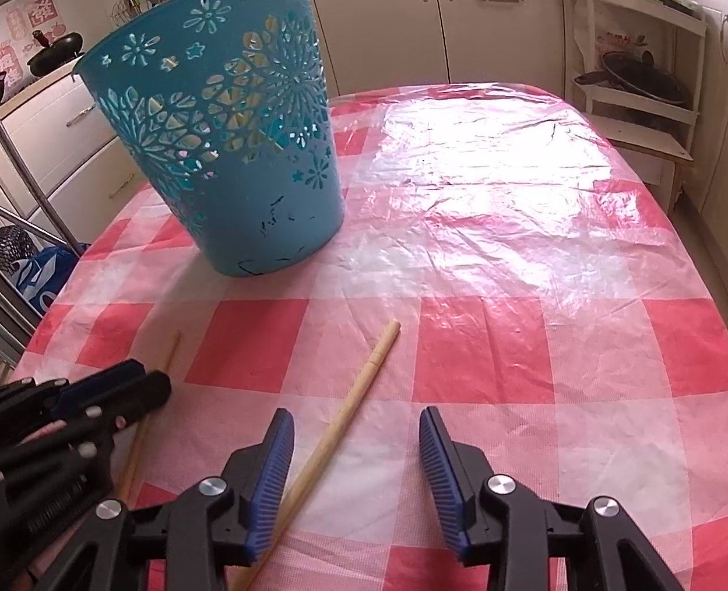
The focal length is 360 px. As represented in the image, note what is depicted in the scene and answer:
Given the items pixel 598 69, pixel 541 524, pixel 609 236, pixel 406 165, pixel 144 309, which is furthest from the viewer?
pixel 598 69

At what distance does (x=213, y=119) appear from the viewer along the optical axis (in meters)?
0.131

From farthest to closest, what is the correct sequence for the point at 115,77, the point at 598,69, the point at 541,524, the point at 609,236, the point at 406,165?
the point at 598,69 → the point at 406,165 → the point at 609,236 → the point at 115,77 → the point at 541,524

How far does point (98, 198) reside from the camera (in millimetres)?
976

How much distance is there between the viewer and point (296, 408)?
141 mm

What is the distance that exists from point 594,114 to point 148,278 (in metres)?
1.003

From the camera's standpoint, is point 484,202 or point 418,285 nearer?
point 418,285

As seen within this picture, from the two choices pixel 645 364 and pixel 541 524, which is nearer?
pixel 541 524

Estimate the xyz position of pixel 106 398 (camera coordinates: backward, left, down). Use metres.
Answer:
(-0.122, 0.112, 0.042)

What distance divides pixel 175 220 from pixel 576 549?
33.9 centimetres

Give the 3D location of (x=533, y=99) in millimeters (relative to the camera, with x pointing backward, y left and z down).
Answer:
(-315, -182, -216)

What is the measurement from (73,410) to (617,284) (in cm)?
26.3

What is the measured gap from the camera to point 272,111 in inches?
5.67

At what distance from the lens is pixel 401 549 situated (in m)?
0.094

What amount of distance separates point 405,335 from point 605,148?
0.805 ft

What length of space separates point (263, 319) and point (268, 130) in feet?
0.309

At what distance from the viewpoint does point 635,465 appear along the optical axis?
91 mm

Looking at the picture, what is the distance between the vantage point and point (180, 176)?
150mm

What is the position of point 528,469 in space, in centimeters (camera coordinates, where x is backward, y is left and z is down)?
(-10.4, -5.7, 5.8)

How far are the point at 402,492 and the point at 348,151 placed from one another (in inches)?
10.68

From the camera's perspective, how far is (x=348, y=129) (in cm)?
33.3

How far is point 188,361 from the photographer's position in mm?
170
